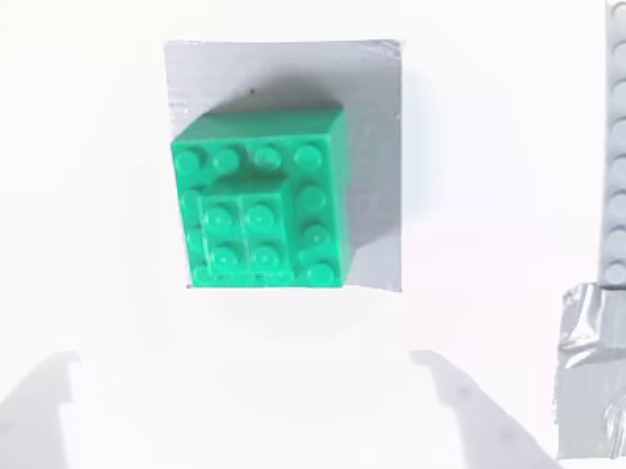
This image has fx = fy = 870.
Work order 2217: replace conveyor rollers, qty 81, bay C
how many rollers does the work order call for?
It calls for 81 conveyor rollers.
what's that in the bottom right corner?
Silver tape, wrinkled
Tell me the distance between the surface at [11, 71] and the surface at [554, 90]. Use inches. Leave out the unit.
4.8
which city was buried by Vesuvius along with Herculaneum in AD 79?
Pompeii was buried in the same eruption.
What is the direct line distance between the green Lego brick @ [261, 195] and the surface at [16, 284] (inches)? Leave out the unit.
3.5
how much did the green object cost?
I can't tell what it cost from a photo.
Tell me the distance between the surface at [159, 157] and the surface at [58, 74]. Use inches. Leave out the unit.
1.2
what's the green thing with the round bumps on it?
It's a small Lego-style brick stacked on a larger one.
